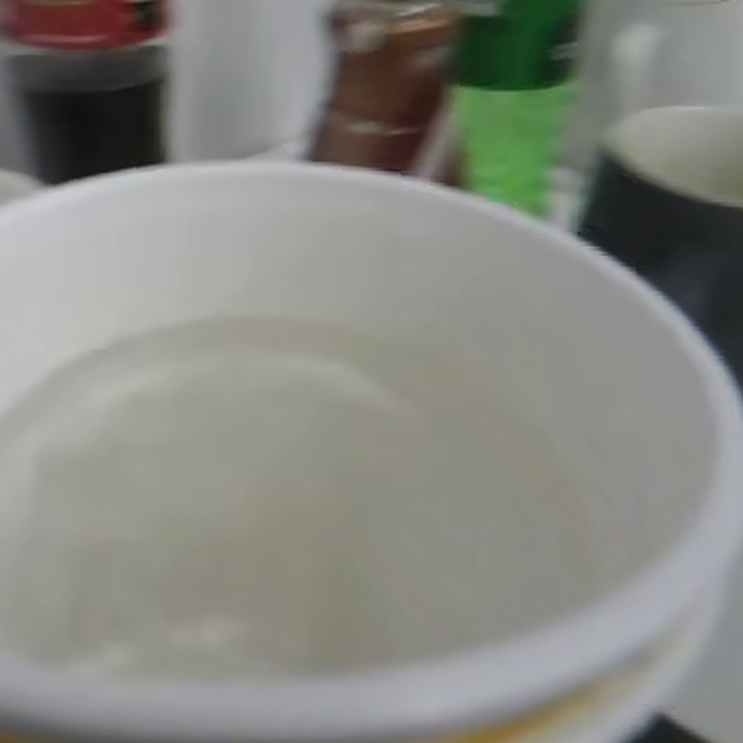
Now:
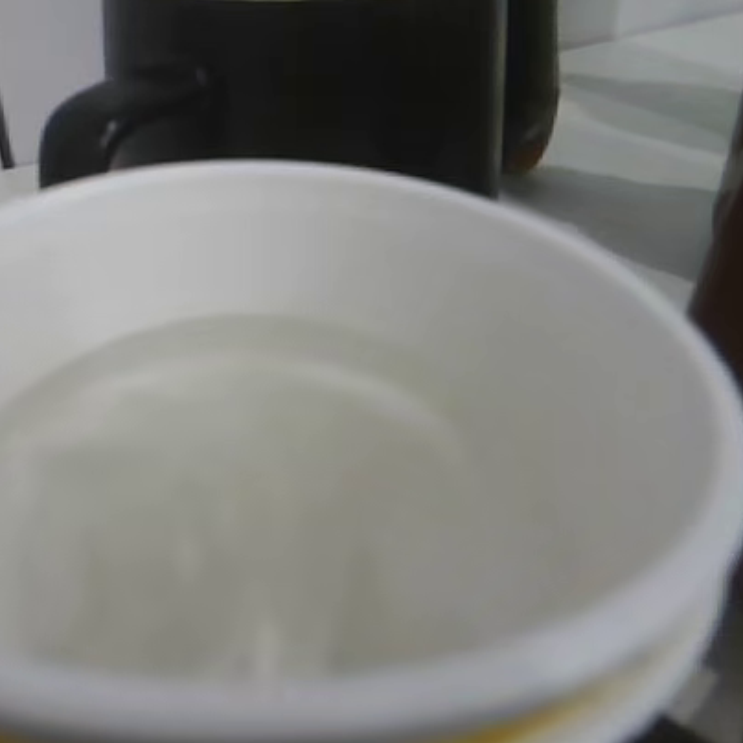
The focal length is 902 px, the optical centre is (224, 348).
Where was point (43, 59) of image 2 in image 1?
out of view
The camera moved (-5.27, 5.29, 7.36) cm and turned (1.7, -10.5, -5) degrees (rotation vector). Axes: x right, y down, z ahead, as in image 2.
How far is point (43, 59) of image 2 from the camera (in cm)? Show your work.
Match in image 1: out of view, so can't triangulate
Estimated depth ≈ 31.7 cm
